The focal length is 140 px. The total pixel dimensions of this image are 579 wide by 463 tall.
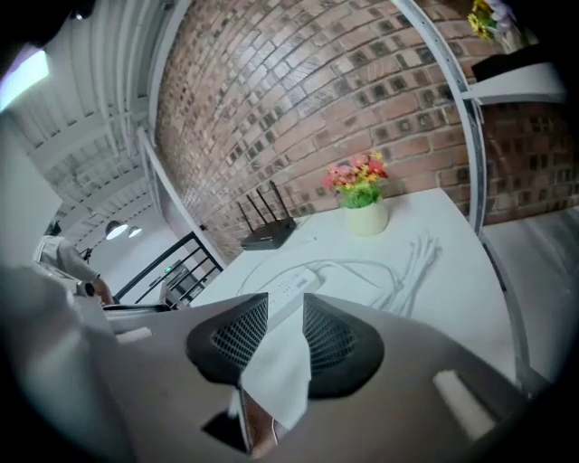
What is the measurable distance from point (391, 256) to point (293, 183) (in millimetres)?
475

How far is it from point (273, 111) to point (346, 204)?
0.456m

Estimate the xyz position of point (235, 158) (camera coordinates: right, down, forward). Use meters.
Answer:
(-0.291, -0.391, 0.677)

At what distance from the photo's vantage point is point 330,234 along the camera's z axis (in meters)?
0.411

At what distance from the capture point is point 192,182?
1.136 metres

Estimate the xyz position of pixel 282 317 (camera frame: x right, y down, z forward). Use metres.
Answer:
(-0.011, 0.167, 0.231)

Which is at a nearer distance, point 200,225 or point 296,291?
point 296,291

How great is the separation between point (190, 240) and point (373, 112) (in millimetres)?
2131

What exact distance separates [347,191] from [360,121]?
25.3 cm

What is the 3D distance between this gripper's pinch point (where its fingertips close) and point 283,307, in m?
0.155

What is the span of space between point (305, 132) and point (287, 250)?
42.6cm

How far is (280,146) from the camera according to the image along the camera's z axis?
51.2 centimetres

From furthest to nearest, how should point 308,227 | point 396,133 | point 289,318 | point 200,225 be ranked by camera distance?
point 200,225 > point 308,227 > point 396,133 > point 289,318

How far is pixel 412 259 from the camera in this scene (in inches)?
7.71

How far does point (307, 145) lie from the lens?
1.493ft

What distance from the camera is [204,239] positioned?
1504mm

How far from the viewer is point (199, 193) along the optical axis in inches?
46.50

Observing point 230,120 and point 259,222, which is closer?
point 230,120

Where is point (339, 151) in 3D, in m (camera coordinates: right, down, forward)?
(0.173, -0.264, 0.410)

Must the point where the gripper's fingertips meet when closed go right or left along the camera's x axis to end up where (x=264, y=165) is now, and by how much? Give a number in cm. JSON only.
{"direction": "left", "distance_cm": 10.6}

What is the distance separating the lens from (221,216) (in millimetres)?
1184

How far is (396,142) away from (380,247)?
12.62 inches

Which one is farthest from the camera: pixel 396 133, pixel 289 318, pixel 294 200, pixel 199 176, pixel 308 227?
pixel 199 176

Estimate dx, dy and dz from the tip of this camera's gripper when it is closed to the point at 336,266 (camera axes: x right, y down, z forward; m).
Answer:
(0.114, 0.030, 0.185)

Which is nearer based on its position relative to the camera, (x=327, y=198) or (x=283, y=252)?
(x=283, y=252)

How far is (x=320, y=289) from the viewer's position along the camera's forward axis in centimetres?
25.8

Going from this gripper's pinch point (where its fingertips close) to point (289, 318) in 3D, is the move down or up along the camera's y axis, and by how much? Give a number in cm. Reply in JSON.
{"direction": "down", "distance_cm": 11.6}
